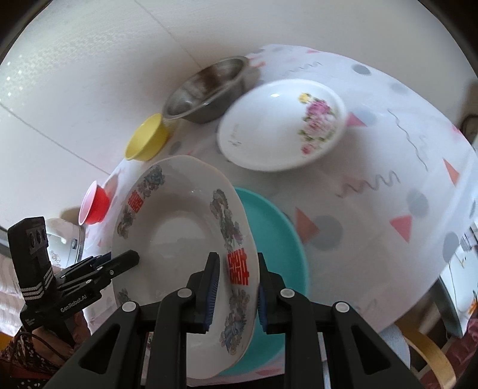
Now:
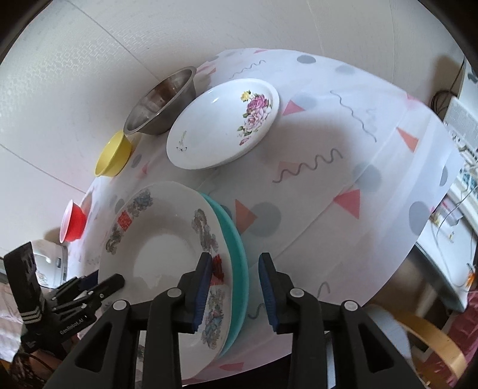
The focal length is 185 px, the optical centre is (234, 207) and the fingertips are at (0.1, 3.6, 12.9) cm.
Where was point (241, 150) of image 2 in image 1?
[307, 157]
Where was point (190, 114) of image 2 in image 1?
[243, 107]
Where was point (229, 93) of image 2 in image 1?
[287, 91]
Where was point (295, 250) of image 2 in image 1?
[354, 267]
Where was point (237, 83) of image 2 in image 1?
[297, 82]
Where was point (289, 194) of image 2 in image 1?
[351, 211]
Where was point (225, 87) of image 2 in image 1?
[283, 85]
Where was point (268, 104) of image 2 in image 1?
[330, 112]
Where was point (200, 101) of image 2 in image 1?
[254, 94]
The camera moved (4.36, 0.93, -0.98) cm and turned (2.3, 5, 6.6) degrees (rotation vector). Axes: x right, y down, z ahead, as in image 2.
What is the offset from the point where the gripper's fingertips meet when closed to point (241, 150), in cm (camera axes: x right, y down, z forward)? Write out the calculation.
In image 1: (307, 157)
Lens distortion: too large to triangulate
Estimated depth ~ 18.0 cm
Right of the camera ~ 0.8 cm
Down from the camera ~ -5.8 cm
From the fingertips = (right, down, depth) - fingertips = (0.8, -5.8, 18.0) - (0.1, 3.6, 12.9) = (0.7, -9.4, 5.1) cm
Is that point where the fingertips would close? no
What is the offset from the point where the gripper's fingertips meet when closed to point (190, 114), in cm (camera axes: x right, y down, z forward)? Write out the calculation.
In image 1: (243, 107)
Lens distortion: too large to triangulate
Estimated depth ~ 24.3 cm
Right of the camera ~ -6.5 cm
Down from the camera ~ -13.9 cm
From the fingertips = (right, down, depth) - fingertips = (-6.5, -13.9, 24.3) - (0.1, 3.6, 12.9) = (-6.6, -17.5, 11.4) cm
Is that point where the fingertips would close? no
